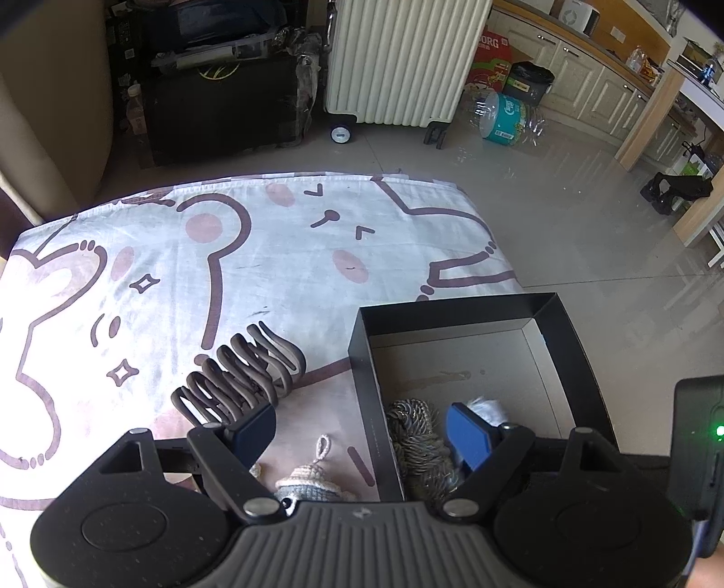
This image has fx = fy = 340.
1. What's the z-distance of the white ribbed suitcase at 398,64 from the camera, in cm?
61.3 centimeters
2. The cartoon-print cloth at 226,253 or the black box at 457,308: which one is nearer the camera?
The black box
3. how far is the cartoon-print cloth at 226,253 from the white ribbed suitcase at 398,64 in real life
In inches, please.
25.9 inches
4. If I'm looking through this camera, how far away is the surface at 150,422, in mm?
240 millimeters
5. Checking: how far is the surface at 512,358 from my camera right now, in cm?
32.6 centimeters
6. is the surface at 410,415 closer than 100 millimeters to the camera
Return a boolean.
False
